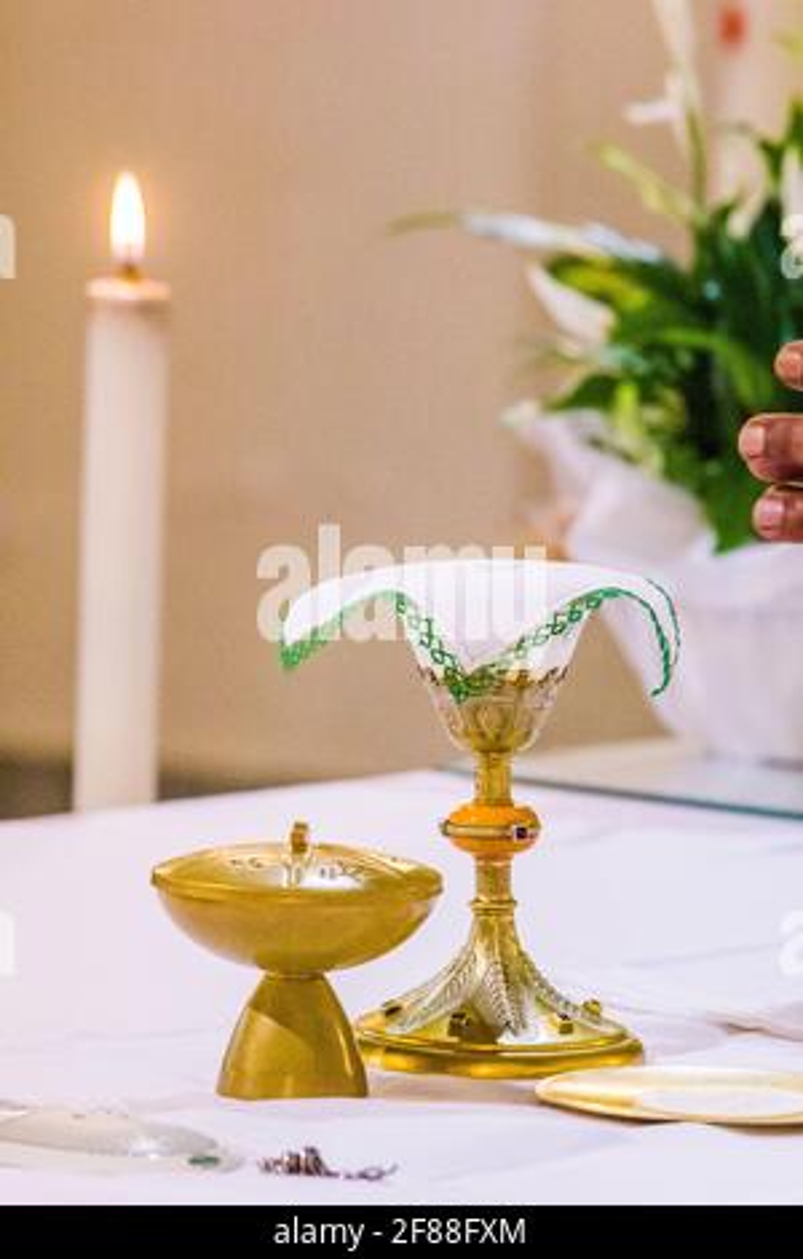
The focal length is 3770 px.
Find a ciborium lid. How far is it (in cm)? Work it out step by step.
Location: (295, 874)
Endpoints: (153, 871), (440, 877)
Size in the image = √((440 − 153)² + (877 − 871)²) = 287 px
True size ≈ 11.4 cm
Depth = focal length × true size ÷ size in the image = 3770 × 11.4 ÷ 287 = 149.7 cm
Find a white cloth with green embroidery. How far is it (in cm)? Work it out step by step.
Location: (483, 612)
Endpoints: (287, 614), (673, 612)
Size in the image = √((673 − 287)² + (614 − 612)²) = 386 px
True size ≈ 16.2 cm
Depth = focal length × true size ÷ size in the image = 3770 × 16.2 ÷ 386 = 158.2 cm
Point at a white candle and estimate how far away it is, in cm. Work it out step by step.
Location: (121, 523)
Endpoints: (116, 802), (127, 175)
Size in the image = √((127 − 116)² + (802 − 175)²) = 627 px
True size ≈ 30.1 cm
Depth = focal length × true size ÷ size in the image = 3770 × 30.1 ÷ 627 = 181.0 cm
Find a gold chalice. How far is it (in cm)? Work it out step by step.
Location: (488, 829)
Endpoints: (488, 561), (493, 1075)
Size in the image = √((493 − 488)² + (1075 − 561)²) = 514 px
True size ≈ 21.7 cm
Depth = focal length × true size ÷ size in the image = 3770 × 21.7 ÷ 514 = 159.2 cm
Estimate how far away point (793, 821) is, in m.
2.43
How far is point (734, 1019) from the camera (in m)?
1.72
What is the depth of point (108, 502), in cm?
180.8
